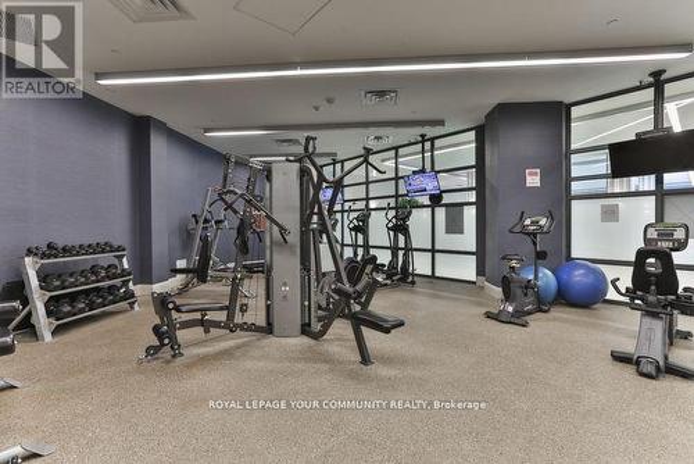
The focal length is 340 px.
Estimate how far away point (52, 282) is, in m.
3.930
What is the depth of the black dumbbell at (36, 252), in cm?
394.7
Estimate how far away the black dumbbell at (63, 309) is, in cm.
402.0
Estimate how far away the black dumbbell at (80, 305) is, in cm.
421.5
